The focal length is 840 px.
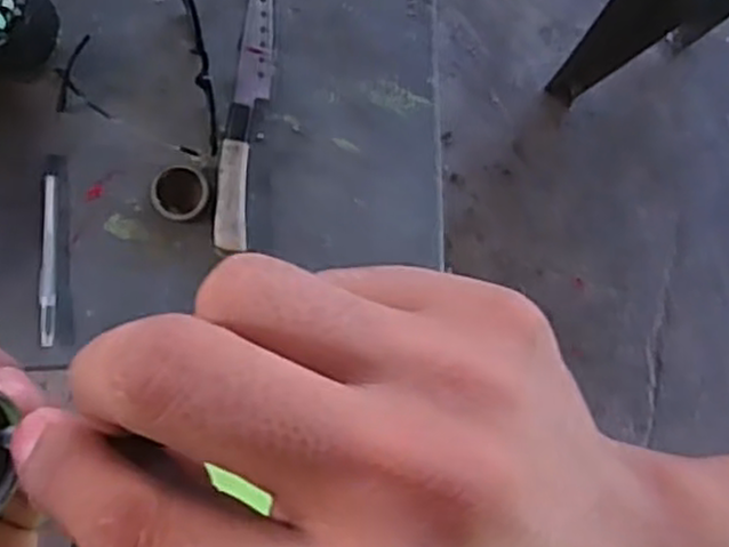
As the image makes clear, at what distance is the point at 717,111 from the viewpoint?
58.70 inches

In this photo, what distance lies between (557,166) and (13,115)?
1.003m

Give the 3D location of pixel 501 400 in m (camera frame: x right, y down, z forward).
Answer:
(0.024, 0.023, 0.150)

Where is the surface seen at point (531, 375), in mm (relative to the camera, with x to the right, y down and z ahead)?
(31, 19, 158)

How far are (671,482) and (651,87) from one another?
1.381 m

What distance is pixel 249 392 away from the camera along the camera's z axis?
0.135 metres

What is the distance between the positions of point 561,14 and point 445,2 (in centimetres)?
19.9

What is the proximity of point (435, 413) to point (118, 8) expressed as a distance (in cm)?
60.4

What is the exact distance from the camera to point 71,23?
657 mm

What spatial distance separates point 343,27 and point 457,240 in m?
0.768

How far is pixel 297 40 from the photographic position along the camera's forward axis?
2.187 ft

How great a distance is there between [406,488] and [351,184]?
0.551 meters

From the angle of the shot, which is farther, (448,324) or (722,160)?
(722,160)

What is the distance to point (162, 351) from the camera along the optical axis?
13.7cm

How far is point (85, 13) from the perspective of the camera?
0.660 meters

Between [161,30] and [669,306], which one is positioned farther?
[669,306]

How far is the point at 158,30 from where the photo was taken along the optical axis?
0.658m

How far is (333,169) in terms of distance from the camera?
2.210ft

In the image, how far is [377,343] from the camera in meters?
0.151

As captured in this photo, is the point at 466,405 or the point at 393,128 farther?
the point at 393,128

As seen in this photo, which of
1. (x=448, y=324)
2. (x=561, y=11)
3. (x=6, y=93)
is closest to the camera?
(x=448, y=324)

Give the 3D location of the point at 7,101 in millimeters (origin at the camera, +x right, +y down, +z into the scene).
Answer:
(-277, -134, 652)

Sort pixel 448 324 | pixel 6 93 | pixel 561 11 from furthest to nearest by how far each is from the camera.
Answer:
pixel 561 11, pixel 6 93, pixel 448 324
